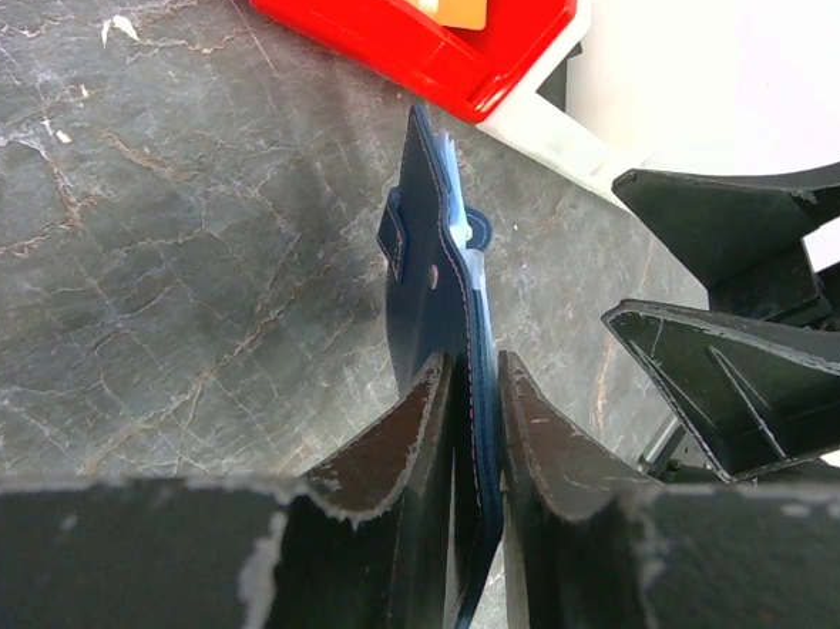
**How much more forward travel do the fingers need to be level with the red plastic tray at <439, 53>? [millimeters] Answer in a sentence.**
Along the tool axis, the red plastic tray at <439, 53> sits beyond the tool tip by 153 millimeters.

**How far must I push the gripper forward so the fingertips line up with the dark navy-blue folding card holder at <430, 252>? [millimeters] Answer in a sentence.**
Ignoring sideways offset, the dark navy-blue folding card holder at <430, 252> is ahead of the fingertips along the approach axis by 36 millimeters.

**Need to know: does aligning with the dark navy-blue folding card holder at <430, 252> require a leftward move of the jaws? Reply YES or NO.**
YES

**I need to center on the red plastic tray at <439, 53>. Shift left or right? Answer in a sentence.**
To grasp the red plastic tray at <439, 53>, the jaws have to slide left.

